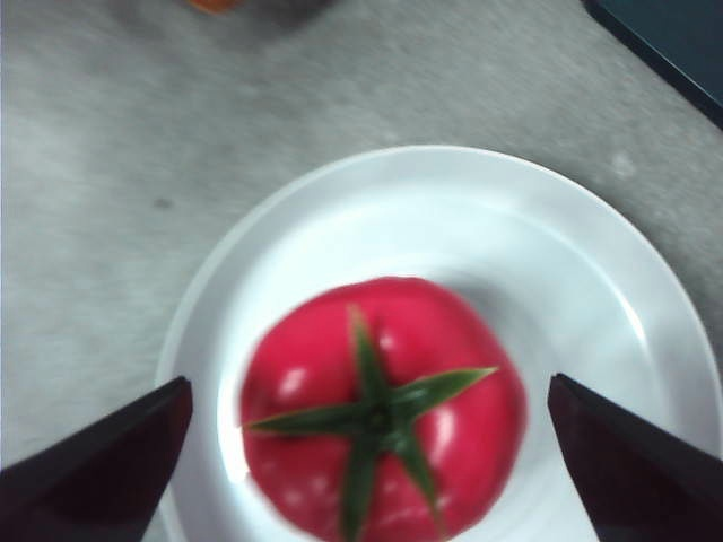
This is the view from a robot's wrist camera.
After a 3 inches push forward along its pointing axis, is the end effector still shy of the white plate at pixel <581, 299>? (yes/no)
No
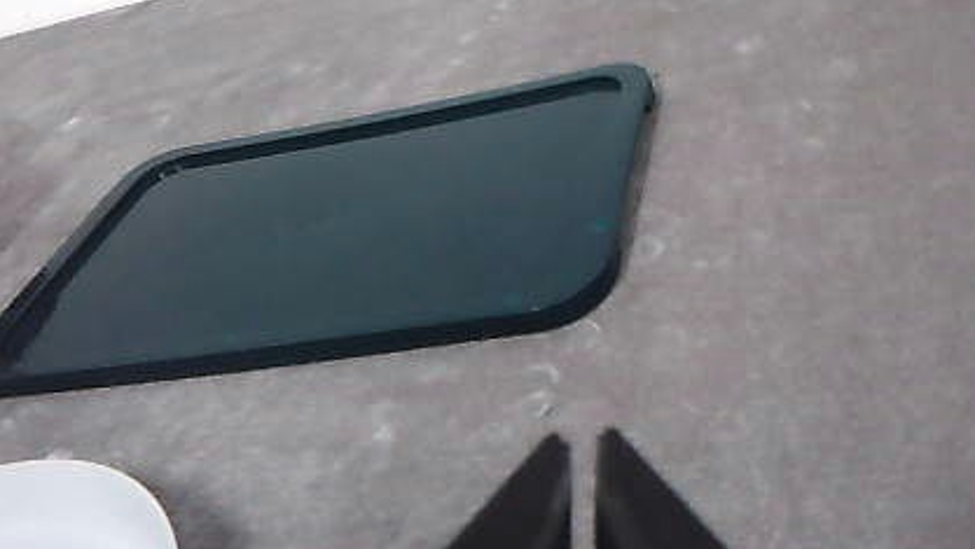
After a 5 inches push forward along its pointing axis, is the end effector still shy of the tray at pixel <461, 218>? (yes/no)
Yes
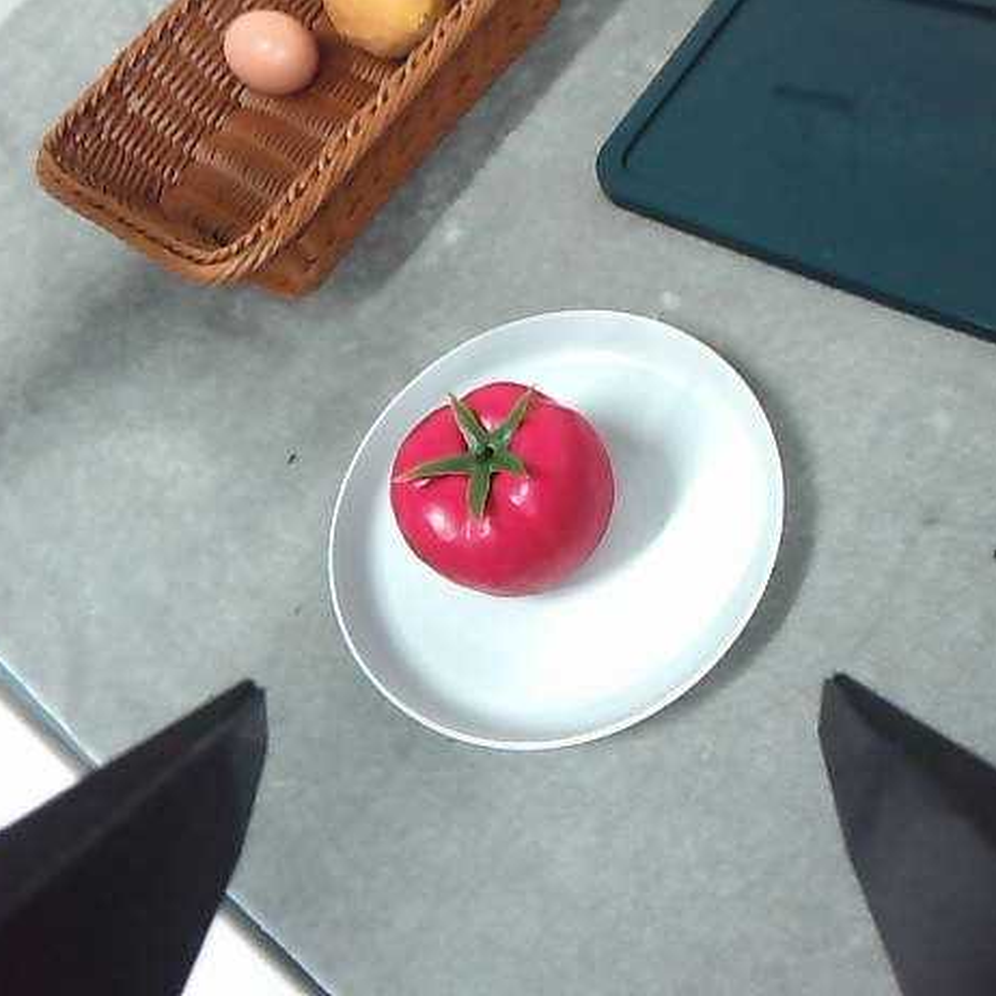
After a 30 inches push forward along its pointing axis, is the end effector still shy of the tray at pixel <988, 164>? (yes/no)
No
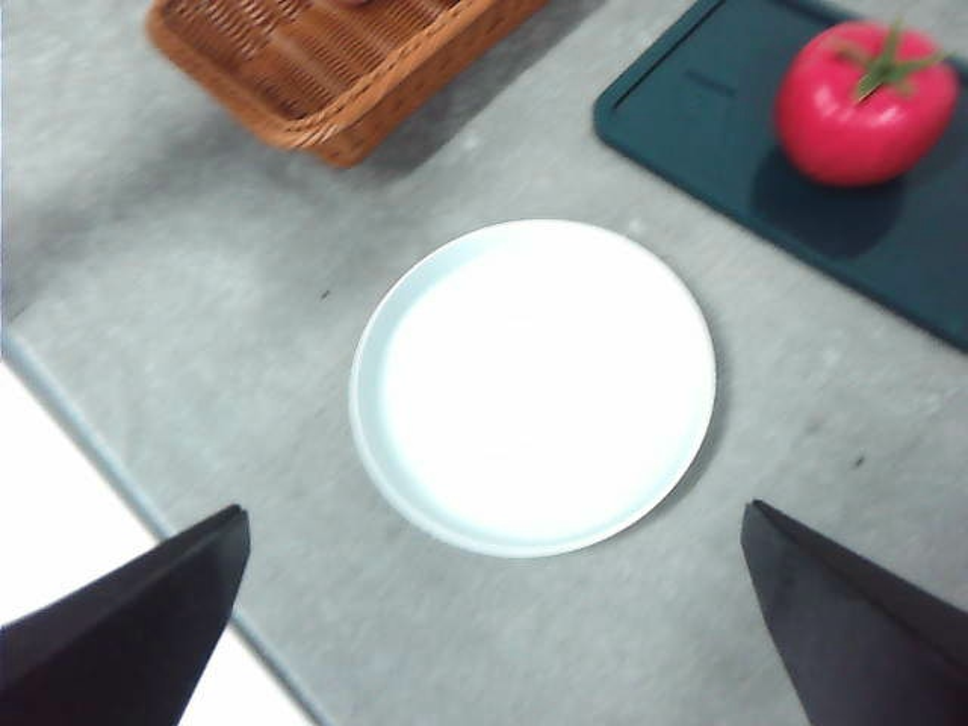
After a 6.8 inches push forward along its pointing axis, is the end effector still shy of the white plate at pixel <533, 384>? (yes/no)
Yes
